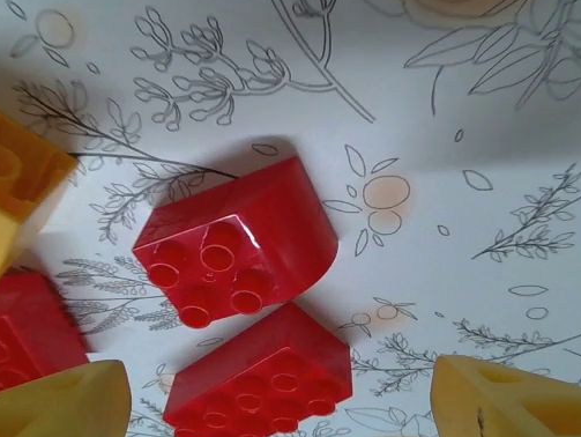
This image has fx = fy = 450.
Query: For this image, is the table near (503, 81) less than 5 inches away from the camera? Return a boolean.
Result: True
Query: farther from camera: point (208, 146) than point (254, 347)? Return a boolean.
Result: False
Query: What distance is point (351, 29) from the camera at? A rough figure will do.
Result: 4 inches.
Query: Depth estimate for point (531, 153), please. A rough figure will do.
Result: 5 inches.
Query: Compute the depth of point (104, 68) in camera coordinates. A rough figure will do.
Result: 4 inches.
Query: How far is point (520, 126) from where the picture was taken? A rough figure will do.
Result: 4 inches.
